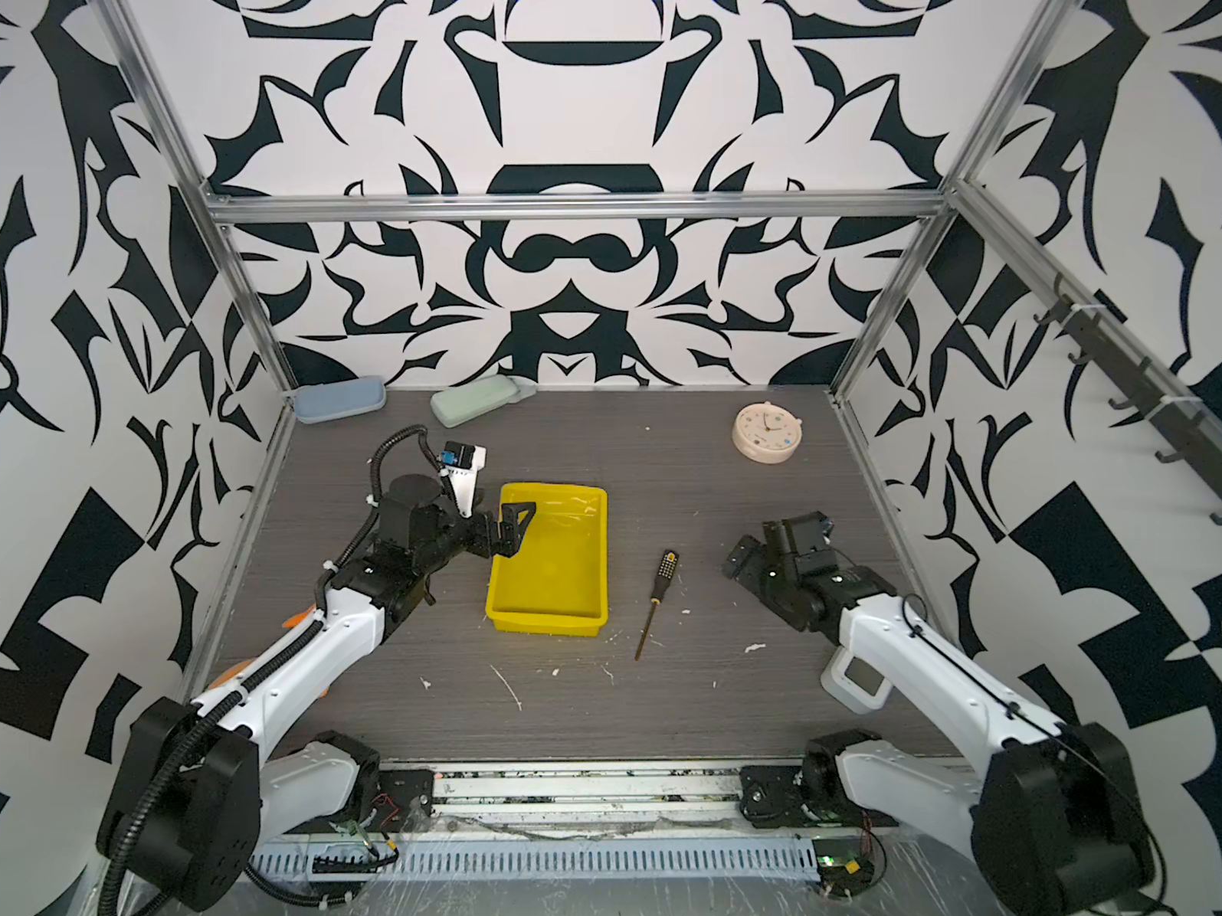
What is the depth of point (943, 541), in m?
0.966
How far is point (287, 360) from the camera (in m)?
1.215
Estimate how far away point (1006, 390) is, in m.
0.843
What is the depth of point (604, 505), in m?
0.964
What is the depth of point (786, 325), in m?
1.170
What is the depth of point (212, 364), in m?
1.005
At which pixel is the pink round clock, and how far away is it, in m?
(768, 432), 1.129 m
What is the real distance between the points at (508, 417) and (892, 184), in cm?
77.6
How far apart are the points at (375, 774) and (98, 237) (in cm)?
75.2
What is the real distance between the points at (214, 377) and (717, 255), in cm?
91.6
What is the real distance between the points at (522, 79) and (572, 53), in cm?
7.7
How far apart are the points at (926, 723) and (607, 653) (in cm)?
45.1
